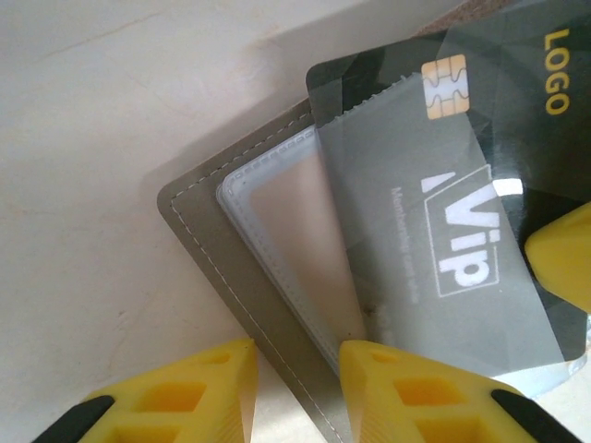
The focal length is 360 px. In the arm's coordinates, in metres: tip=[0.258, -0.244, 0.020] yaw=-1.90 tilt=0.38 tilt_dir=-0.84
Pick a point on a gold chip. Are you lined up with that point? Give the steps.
Gold chip: at (443, 85)
Spot straight below the gripper: (301, 355)
Gap right in the image ≈ 0.025 m
Gap up in the image ≈ 0.063 m
Image right, in the arm's axes = (cos(yaw), sin(yaw)) = (cos(-1.90), sin(-1.90)) = (-0.323, -0.946)
Image up, in the arm's axes = (-sin(yaw), cos(yaw)) = (0.946, -0.323)
Move = gap right × image right + gap up × image up = 0.025 × (-0.323, -0.946) + 0.063 × (0.946, -0.323) = (0.052, -0.044) m
Target = tip + move = (0.258, -0.244) + (0.052, -0.044) = (0.310, -0.288) m
Distance to move = √(0.052² + (-0.044)²) = 0.068 m
Lined up (within 0.02 m)? 0.068 ≥ 0.02, so no
